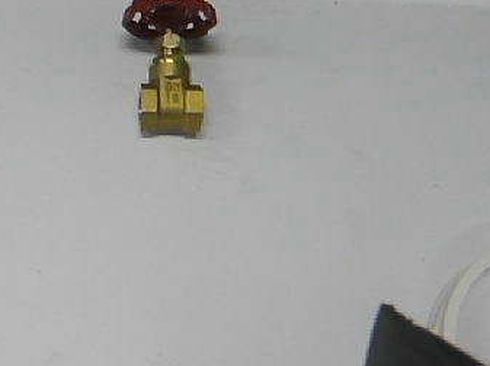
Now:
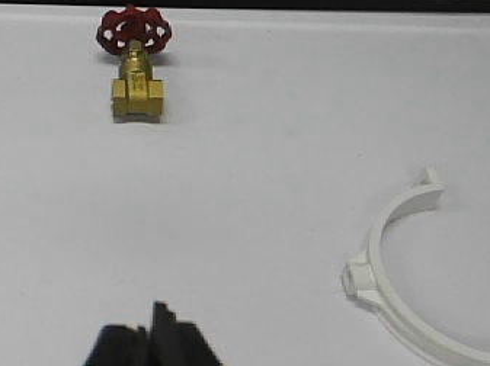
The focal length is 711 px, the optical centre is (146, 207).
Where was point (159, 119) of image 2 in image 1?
[197, 134]
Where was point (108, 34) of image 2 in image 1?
[137, 17]
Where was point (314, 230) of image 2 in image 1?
[378, 291]
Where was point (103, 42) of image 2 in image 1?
[132, 27]
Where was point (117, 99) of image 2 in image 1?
[146, 114]
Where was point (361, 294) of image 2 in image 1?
out of view
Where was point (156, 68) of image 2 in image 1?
[195, 62]
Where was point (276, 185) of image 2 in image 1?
[335, 227]
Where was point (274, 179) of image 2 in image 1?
[332, 219]
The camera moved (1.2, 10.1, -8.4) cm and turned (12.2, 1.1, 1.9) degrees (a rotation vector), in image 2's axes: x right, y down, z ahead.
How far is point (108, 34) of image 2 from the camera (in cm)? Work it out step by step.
Match in image 1: (137, 17)
Lens distortion: small
With the camera's turn undone = (137, 17) rotated by (-12.2, -1.1, -1.9) degrees = (120, 173)
Disparity in y = 173 - 34 = 139 px
Pixels from centre = 173 - 207 = -34 px
Depth = (focal length * move down - pixels from centre * move ahead) / disparity = (711 * 10.1 - (-34) * (-8.4)) / 139 = (7181.1 - 285.6) / 139 = 6895.5 / 139 = 49.6 cm
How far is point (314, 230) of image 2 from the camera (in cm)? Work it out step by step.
Match in image 1: (378, 291)
Lens distortion: small
With the camera's turn undone = (378, 291) rotated by (-12.2, -1.1, -1.9) degrees = (379, 442)
Disparity in y = 442 - 230 = 212 px
Pixels from centre = 442 - 207 = 235 px
Depth = (focal length * move down - pixels from centre * move ahead) / disparity = (711 * 10.1 - 235 * (-8.4)) / 212 = (7181.1 - (-1974)) / 212 = 9155.1 / 212 = 43.2 cm
